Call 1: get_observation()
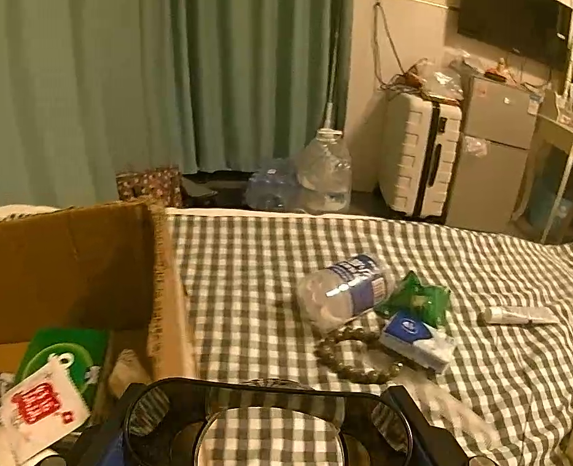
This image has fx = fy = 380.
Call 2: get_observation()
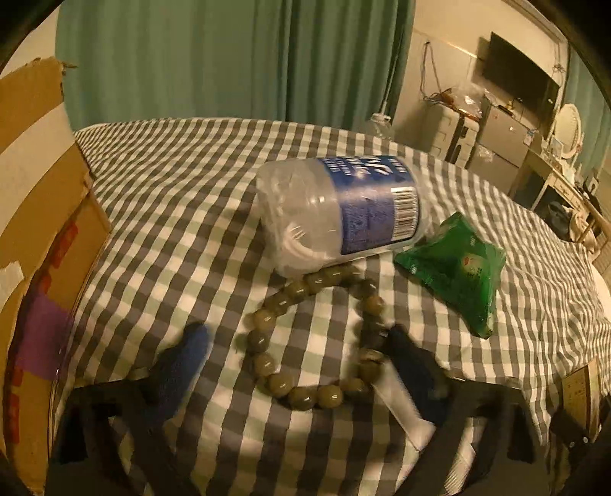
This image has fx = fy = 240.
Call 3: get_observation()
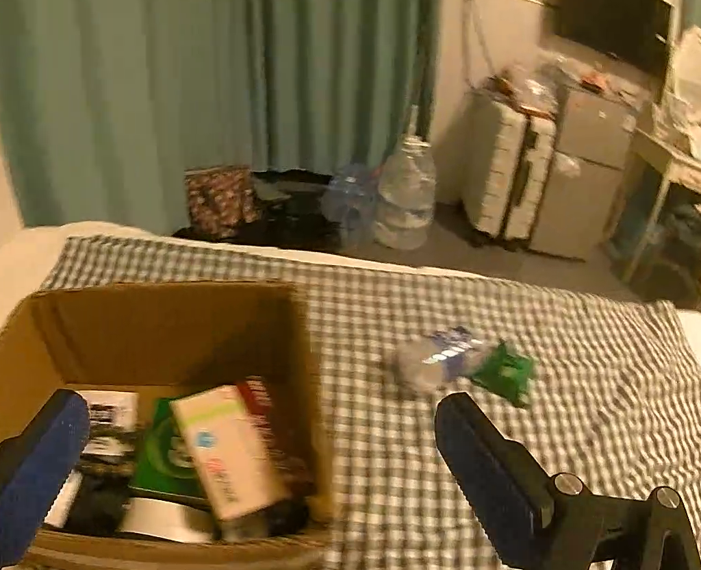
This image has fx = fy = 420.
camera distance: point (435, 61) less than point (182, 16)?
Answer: no
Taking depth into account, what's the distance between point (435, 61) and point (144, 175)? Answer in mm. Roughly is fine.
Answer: 1439 mm
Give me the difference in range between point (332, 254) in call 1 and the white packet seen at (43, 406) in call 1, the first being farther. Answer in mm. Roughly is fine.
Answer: 289 mm
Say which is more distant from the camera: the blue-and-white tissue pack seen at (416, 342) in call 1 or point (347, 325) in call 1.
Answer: point (347, 325) in call 1
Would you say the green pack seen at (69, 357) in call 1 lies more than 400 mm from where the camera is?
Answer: no
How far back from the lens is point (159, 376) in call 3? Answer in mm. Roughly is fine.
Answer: 423 mm
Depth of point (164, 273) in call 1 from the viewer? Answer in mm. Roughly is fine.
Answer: 217 mm
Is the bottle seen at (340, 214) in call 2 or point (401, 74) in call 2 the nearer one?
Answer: the bottle seen at (340, 214) in call 2
